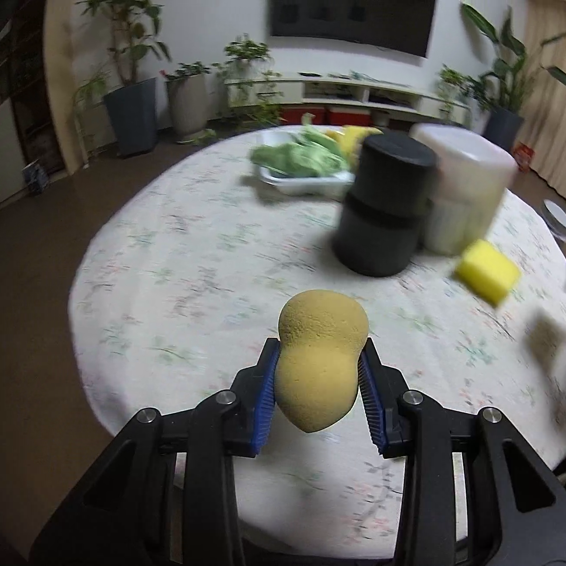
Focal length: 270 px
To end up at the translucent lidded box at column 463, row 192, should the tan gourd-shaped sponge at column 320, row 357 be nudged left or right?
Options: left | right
right
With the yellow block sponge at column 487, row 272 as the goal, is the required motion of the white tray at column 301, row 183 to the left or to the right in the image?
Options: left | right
right
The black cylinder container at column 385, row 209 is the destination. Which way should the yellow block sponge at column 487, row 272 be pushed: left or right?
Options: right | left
left
